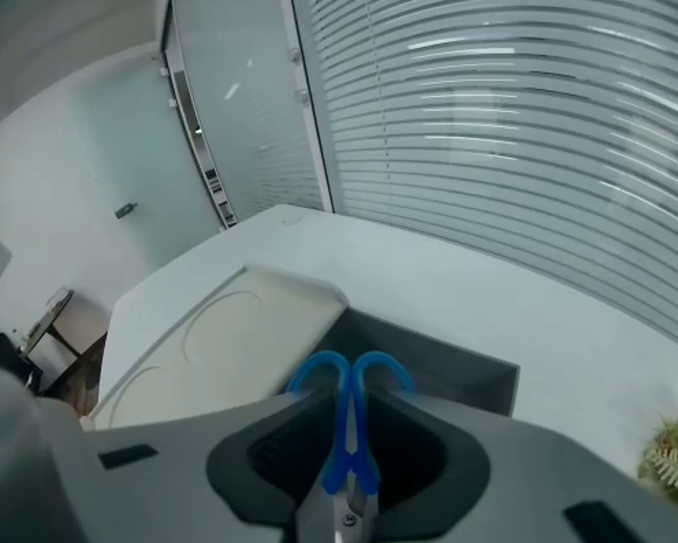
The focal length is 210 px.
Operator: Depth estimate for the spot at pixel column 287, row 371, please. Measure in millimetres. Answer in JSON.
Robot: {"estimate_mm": 118}
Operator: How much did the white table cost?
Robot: Can't tell from the photo
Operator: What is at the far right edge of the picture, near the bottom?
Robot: A green plant
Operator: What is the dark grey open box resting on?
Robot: A white table
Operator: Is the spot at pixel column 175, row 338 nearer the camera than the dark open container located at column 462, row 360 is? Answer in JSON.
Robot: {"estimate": false}
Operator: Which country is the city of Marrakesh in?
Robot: Marrakesh is in Morocco.
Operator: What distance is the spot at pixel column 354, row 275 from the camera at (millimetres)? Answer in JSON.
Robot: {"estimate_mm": 291}
